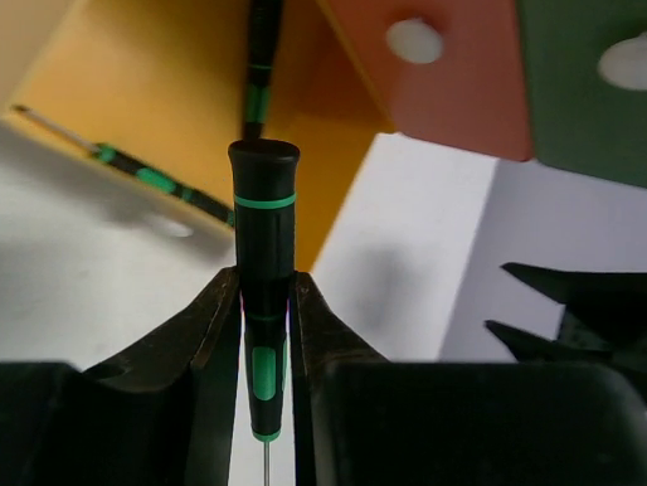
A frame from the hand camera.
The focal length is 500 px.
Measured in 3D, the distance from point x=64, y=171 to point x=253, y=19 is 12.3 cm.
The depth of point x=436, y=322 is 75.4 cm.
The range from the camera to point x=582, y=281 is 40.0 cm.
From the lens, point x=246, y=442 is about 39.5 cm away.
